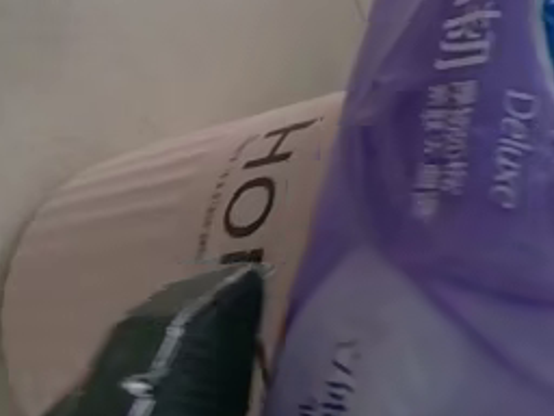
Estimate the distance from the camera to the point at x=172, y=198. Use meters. 0.148 m
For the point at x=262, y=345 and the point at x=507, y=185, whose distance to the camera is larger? the point at x=262, y=345
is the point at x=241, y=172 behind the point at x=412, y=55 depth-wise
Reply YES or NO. YES
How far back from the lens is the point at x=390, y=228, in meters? 0.091 m
